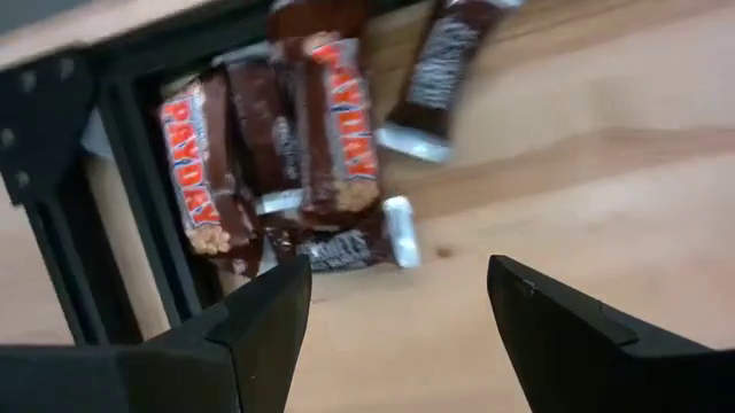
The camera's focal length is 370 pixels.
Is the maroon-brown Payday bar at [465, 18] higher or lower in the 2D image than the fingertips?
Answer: higher
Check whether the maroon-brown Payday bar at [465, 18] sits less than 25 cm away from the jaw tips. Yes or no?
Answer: yes
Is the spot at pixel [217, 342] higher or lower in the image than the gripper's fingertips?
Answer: lower
